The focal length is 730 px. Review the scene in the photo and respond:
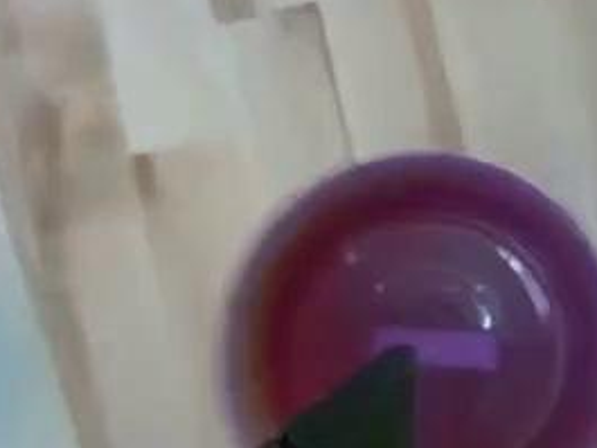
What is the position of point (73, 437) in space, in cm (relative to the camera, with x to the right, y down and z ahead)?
(-8.7, 8.6, 31.1)

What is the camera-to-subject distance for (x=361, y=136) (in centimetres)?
30.4

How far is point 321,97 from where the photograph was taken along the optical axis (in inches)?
12.22

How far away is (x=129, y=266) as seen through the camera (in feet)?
1.036

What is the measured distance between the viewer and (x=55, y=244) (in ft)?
1.073

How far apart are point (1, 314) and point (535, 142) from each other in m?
0.232

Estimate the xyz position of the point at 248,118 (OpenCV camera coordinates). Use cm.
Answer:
(-1.9, -4.4, 31.5)

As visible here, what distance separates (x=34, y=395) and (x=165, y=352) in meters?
0.057

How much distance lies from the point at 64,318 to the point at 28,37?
0.122m

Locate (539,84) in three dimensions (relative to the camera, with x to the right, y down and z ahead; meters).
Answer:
(0.100, -0.058, 0.293)

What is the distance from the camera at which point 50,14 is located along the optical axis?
1.125ft

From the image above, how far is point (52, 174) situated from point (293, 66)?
111mm

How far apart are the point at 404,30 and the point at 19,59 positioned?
16.5 centimetres

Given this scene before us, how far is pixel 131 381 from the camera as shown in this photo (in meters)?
0.309

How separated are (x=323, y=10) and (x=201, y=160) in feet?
0.268

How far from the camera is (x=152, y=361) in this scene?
1.011ft

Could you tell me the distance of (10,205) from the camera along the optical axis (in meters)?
0.334

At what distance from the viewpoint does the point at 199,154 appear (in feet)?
1.040
